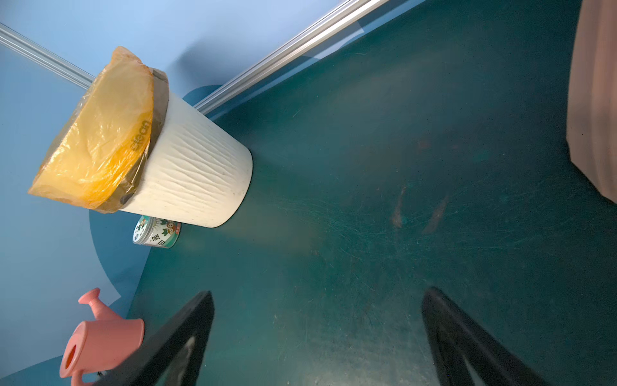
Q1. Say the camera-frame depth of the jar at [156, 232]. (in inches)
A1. around 23.1 inches

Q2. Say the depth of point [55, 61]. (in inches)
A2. around 23.5 inches

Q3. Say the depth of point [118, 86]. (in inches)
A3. around 12.7 inches

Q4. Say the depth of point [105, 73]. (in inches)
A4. around 12.6 inches

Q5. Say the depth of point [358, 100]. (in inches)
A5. around 15.9 inches

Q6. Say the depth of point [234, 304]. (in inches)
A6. around 15.9 inches

